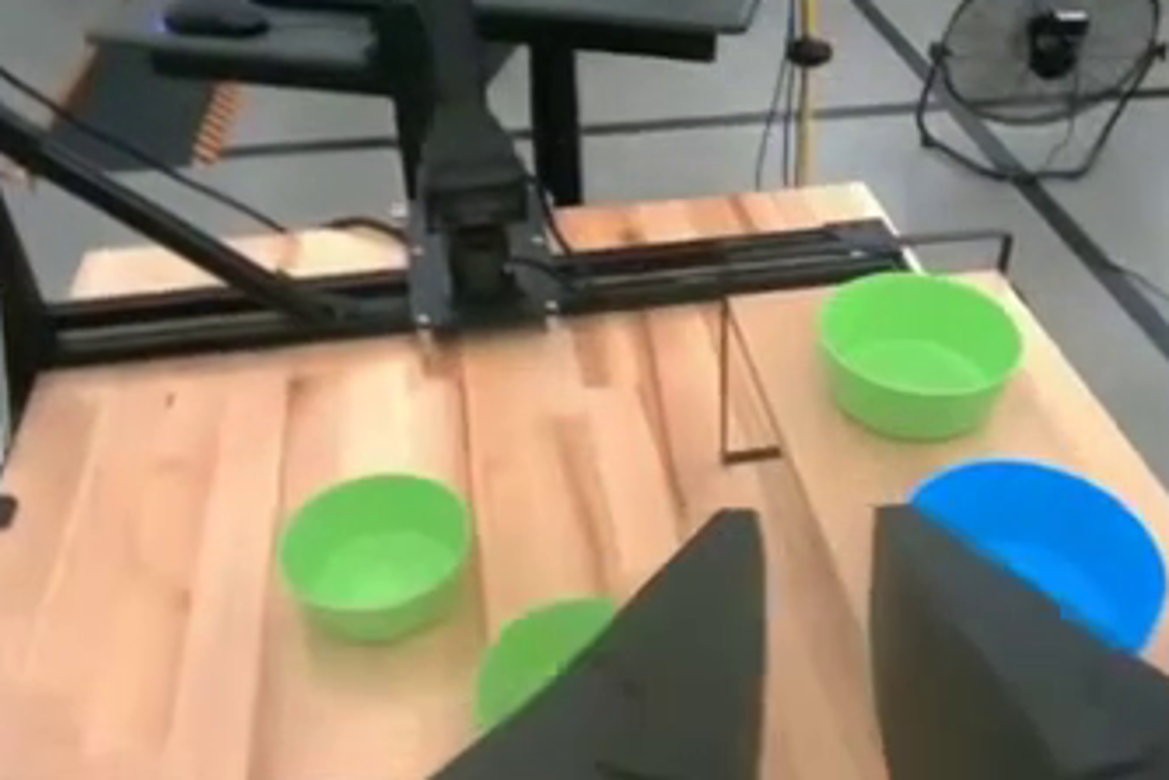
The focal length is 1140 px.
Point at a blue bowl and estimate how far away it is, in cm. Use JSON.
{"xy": [1048, 526], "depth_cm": 55.6}
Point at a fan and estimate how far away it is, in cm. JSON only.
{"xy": [1048, 50], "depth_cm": 283.4}
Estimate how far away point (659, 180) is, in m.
2.888
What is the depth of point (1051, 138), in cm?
307.7
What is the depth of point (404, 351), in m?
0.935
